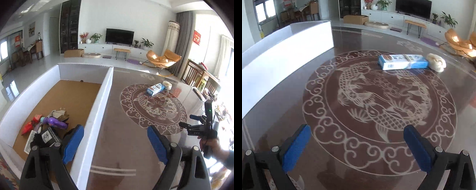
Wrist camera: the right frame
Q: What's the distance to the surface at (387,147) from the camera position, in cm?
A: 14.7 centimeters
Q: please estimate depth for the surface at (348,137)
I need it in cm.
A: 16.0 centimeters
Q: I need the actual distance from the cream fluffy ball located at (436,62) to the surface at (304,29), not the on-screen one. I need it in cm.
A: 36.9 centimeters
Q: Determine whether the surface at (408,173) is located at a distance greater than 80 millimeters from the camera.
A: Yes
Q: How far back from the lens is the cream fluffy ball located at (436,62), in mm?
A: 240 millimeters
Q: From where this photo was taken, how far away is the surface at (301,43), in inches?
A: 9.6 inches
